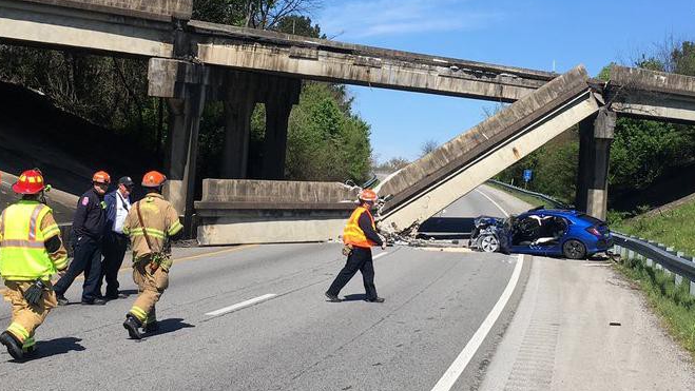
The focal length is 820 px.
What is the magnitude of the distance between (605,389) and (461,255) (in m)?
15.0

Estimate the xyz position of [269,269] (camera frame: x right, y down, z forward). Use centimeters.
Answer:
(-164, 156, 1754)

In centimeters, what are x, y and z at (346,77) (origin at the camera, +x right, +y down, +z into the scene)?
(-3, -422, 2905)

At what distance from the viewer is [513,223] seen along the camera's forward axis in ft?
78.4

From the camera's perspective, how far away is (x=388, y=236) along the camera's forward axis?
25.7m

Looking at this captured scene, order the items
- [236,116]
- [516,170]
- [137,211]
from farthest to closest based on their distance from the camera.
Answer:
[516,170] > [236,116] > [137,211]

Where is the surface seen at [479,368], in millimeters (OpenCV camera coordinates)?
(1389, 1817, 8580)

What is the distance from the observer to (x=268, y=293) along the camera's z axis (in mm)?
13669

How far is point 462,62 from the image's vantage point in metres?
29.6

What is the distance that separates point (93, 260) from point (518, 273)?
9938mm

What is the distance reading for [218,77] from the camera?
2982 centimetres

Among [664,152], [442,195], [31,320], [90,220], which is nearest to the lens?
[31,320]

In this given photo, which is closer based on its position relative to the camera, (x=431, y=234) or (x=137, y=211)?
(x=137, y=211)

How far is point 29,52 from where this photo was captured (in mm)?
46939

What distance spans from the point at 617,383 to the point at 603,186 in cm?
2552

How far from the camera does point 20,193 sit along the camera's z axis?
7882 millimetres

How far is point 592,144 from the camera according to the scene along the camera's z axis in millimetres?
32368

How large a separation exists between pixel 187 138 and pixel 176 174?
1250mm

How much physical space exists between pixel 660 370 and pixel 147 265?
5833 mm

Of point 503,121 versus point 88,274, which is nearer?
point 88,274

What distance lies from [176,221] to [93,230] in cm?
305

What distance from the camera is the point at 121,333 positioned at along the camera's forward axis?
9864 mm

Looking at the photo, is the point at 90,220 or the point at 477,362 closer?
the point at 477,362
